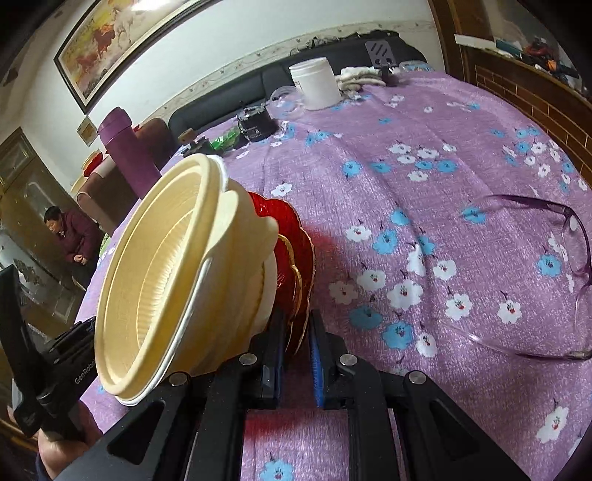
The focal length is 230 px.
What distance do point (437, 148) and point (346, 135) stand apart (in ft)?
0.439

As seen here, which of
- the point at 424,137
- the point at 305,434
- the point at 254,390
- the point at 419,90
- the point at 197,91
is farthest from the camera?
the point at 197,91

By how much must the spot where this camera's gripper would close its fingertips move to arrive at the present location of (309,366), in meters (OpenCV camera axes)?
(0.010, 0.036, 0.006)

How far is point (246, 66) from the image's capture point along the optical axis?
1189 millimetres

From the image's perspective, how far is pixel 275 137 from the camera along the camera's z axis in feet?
1.226

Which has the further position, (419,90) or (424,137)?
(419,90)

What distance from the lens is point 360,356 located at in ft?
0.417

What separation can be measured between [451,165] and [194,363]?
0.278 metres

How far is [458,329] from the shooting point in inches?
4.32

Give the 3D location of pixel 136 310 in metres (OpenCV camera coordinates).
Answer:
(-0.132, 0.046, 0.155)

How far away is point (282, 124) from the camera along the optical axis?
0.366 m

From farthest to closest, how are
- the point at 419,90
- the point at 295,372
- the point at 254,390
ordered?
the point at 419,90, the point at 295,372, the point at 254,390

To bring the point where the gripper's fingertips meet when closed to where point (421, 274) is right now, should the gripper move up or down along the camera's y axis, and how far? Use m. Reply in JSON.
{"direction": "up", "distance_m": 0.024}

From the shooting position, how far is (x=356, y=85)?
390 millimetres

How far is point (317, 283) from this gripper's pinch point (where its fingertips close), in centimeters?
4.9

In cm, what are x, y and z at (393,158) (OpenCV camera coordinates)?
(11.7, -11.2, 22.8)

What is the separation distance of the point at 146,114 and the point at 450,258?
2288 millimetres

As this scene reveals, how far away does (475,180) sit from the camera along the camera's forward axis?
0.540 ft

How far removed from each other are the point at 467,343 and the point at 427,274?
5.8 centimetres

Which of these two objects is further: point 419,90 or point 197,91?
point 197,91

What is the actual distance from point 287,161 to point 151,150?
165.7 centimetres

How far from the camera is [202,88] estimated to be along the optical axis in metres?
1.313

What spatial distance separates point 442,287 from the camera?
0.432 feet

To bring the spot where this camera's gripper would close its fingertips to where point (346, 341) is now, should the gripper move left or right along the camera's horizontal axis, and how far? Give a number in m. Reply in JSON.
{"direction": "right", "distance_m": 0.034}

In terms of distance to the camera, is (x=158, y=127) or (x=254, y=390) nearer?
(x=254, y=390)

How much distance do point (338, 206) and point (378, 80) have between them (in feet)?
1.387

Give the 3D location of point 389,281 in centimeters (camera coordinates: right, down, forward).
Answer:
(6.9, 1.8, 15.1)
